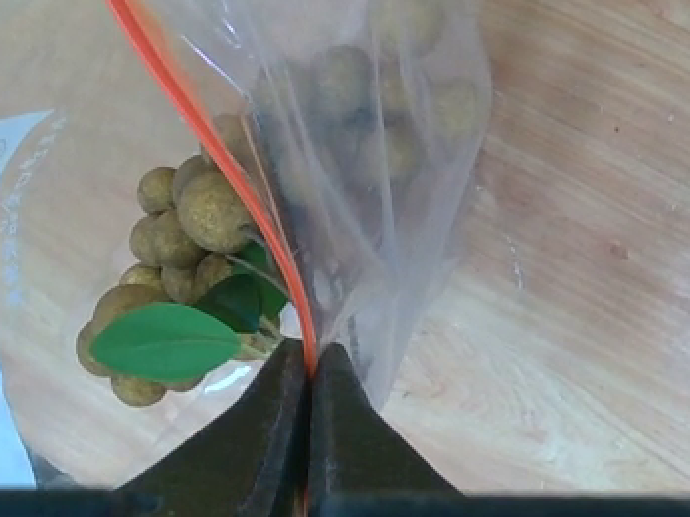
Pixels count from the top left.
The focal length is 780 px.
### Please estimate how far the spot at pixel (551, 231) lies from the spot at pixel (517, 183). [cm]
2.5 cm

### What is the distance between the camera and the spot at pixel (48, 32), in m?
0.406 m

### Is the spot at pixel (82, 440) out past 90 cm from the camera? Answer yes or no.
no

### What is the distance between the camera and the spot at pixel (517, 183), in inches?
13.0 in

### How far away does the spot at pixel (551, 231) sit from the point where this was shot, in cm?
32.8 cm

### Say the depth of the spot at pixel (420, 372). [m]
0.359 m

